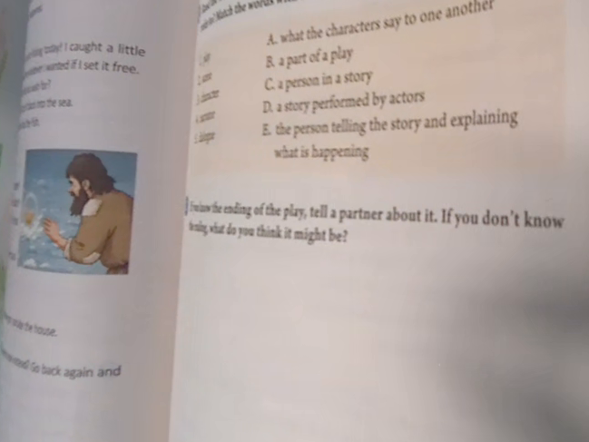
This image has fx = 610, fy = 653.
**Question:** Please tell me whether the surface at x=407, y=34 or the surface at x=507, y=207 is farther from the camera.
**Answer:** The surface at x=407, y=34.

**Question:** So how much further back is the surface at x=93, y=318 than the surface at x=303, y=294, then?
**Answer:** It's 6.3 cm farther away.

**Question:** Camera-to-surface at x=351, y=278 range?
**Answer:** Roughly 15.2 cm.

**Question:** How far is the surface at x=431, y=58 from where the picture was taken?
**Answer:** 13.5 cm or so.

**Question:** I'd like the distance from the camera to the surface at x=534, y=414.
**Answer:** It's 11.7 cm away.

